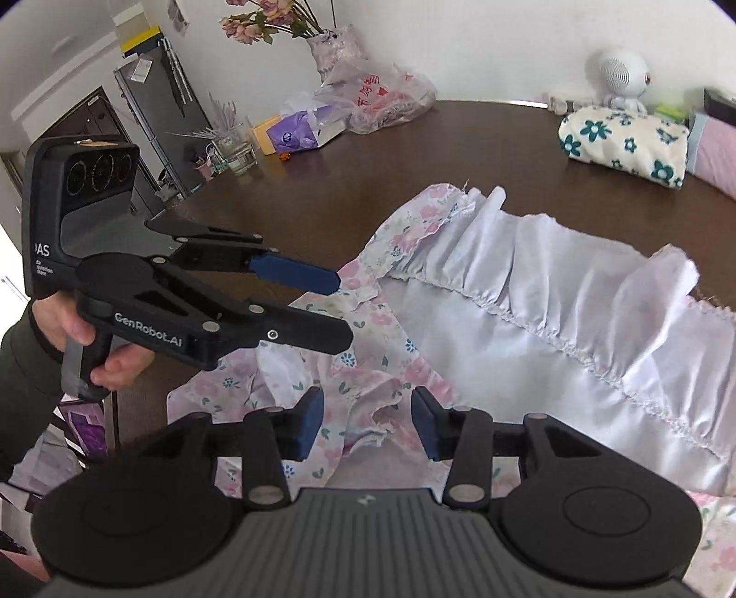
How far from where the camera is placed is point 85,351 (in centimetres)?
14.1

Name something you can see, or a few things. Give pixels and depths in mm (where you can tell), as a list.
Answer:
- glass (237, 152)
- tissue pack (294, 131): 621 mm
- plastic bag (386, 99): 597 mm

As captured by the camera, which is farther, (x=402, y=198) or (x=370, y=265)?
(x=402, y=198)

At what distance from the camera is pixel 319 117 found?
599 millimetres

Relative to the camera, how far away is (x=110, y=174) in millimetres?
136

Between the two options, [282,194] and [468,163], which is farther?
[282,194]

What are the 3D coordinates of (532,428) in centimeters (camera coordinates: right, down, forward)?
(4.2, 3.0, 7.7)

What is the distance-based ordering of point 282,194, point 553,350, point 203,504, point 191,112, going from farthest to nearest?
1. point 191,112
2. point 282,194
3. point 553,350
4. point 203,504

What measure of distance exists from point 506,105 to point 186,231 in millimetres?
604

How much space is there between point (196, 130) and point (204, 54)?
3.535 feet

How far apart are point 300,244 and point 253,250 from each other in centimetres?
18.2

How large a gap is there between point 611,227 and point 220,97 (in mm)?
2552

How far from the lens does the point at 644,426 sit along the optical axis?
12.6 cm

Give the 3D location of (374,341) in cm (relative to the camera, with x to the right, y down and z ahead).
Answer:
(0.4, 2.0, 22.8)

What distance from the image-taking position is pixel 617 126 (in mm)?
252

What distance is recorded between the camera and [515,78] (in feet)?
1.623

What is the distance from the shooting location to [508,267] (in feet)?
0.754

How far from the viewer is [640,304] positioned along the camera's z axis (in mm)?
151
